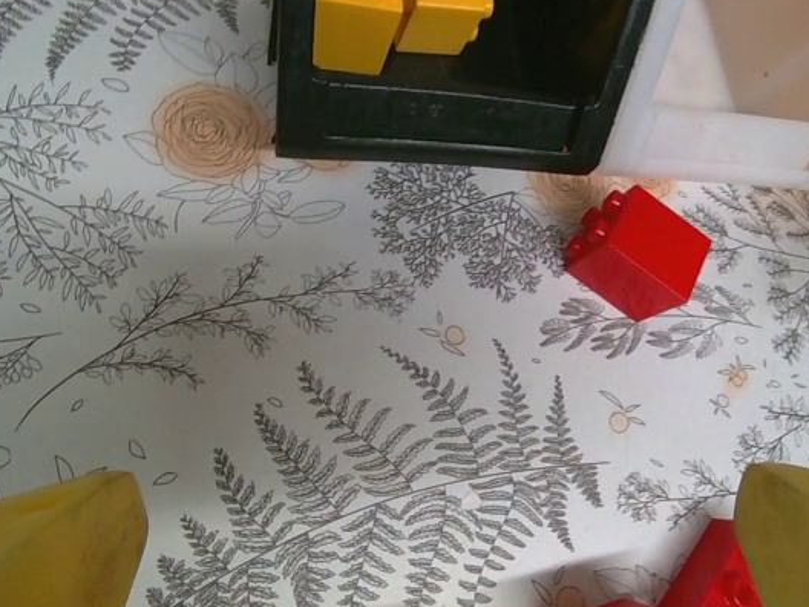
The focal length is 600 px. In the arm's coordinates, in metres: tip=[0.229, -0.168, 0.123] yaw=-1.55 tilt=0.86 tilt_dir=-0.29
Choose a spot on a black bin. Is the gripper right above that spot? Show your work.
Black bin: pixel (438, 115)
Where the gripper would land: (327, 497)
Offset right in the image ≈ 0.026 m
Offset up in the image ≈ 0.121 m
Image right, in the arm's axes = (cos(yaw), sin(yaw)) = (cos(-1.55), sin(-1.55)) = (0.021, -1.000)
Image up, in the arm's axes = (-sin(yaw), cos(yaw)) = (1.000, 0.021)
Move = offset right × image right + offset up × image up = 0.026 × (0.021, -1.000) + 0.121 × (1.000, 0.021) = (0.122, -0.023) m
New position = tip + move = (0.229, -0.168) + (0.122, -0.023) = (0.351, -0.191) m
Length of the move = √(0.122² + (-0.023)²) = 0.124 m
Lined up (within 0.02 m)? 0.124 ≥ 0.02, so no
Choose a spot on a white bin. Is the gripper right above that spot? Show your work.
White bin: pixel (745, 46)
Where the gripper would land: (327, 497)
Offset right in the image ≈ 0.196 m
Offset up in the image ≈ 0.209 m
Image right, in the arm's axes = (cos(yaw), sin(yaw)) = (cos(-1.55), sin(-1.55)) = (0.021, -1.000)
Image up, in the arm's axes = (-sin(yaw), cos(yaw)) = (1.000, 0.021)
Move = offset right × image right + offset up × image up = 0.196 × (0.021, -1.000) + 0.209 × (1.000, 0.021) = (0.213, -0.192) m
New position = tip + move = (0.229, -0.168) + (0.213, -0.192) = (0.442, -0.360) m
Length of the move = √(0.213² + (-0.192)²) = 0.287 m
Lined up (within 0.02 m)? 0.287 ≥ 0.02, so no
